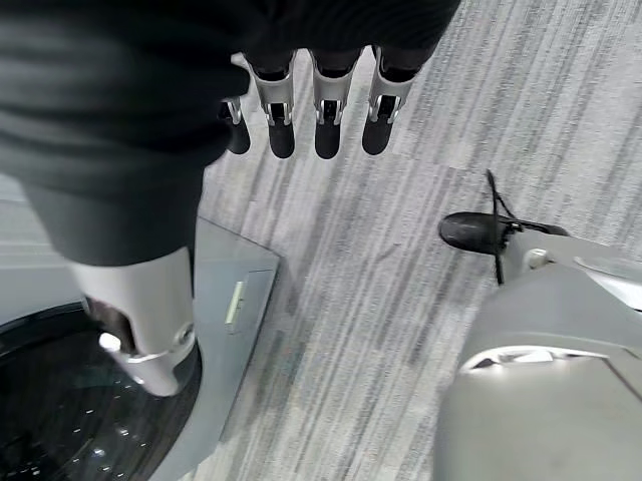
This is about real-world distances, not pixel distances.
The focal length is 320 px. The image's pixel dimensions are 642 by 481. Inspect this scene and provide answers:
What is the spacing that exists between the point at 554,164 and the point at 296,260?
0.505 meters

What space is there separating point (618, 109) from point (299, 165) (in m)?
0.554

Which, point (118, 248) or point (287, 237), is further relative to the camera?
point (287, 237)

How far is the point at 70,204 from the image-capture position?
2.42 inches

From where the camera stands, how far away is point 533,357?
14.3 cm

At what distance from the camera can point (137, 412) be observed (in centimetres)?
54.1

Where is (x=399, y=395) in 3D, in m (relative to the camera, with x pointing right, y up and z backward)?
(0.192, -0.281, -0.633)

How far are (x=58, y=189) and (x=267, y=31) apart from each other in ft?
0.175

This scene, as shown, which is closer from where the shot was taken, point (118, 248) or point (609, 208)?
point (118, 248)

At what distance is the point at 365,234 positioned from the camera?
0.658m

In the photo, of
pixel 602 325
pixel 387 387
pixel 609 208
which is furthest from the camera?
pixel 387 387

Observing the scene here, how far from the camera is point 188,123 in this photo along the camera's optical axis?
0.064 metres

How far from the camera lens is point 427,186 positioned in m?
0.602

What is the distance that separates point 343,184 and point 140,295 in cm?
63.5

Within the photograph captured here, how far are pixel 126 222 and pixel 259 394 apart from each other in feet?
2.652

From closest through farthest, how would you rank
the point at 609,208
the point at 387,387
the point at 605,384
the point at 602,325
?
the point at 605,384 → the point at 602,325 → the point at 609,208 → the point at 387,387

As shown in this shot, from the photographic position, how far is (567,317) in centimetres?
16.1

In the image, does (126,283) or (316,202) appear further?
(316,202)

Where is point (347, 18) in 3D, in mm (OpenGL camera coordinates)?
(10, 55, -75)

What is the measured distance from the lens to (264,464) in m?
0.786

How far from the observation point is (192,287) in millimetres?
91

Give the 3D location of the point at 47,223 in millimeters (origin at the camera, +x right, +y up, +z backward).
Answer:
(-53, 6, -66)

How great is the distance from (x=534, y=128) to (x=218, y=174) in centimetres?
68.6
